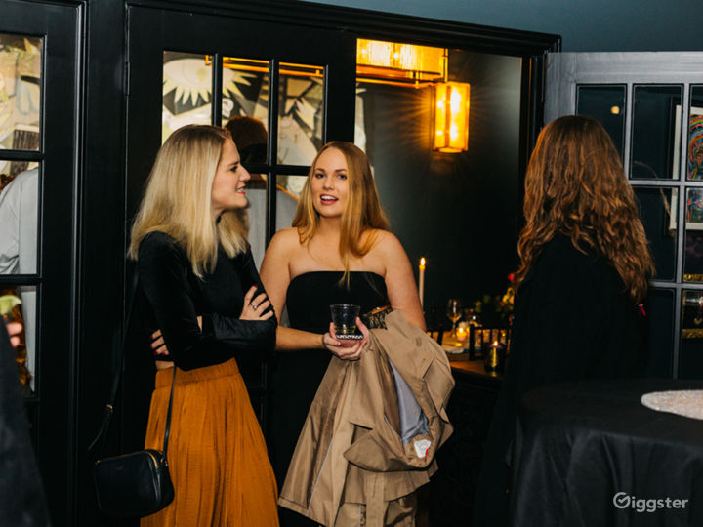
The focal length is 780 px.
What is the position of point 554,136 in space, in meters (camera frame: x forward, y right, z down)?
(2.27, 0.59, -0.37)

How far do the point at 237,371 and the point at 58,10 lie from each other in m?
1.41

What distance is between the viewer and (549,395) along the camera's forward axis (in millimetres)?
1742

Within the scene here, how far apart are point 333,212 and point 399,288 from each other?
347mm

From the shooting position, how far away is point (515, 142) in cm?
654

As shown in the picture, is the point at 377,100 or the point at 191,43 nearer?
the point at 191,43

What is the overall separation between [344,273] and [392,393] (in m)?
0.47

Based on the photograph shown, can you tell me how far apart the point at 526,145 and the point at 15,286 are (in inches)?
87.9

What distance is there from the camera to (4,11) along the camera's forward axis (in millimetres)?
2633

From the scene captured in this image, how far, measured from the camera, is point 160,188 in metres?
2.36

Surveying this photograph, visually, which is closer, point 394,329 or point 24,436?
point 24,436

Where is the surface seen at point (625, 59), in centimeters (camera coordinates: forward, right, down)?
(329, 115, -86)

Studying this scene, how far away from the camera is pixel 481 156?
6473 millimetres

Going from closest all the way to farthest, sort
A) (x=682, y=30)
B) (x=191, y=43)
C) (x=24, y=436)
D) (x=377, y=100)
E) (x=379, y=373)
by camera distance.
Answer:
(x=24, y=436) < (x=379, y=373) < (x=191, y=43) < (x=682, y=30) < (x=377, y=100)

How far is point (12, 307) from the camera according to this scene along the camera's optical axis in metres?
2.77

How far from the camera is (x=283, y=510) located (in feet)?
8.59

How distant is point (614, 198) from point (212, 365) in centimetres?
125

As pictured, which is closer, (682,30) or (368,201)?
(368,201)

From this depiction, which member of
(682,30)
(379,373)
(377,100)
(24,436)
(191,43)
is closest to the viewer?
(24,436)

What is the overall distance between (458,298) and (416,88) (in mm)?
1758

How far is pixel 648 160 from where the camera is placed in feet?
11.0

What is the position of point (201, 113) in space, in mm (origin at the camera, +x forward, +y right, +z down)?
(2928, -560, -560)

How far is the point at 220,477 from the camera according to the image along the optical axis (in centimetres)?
230
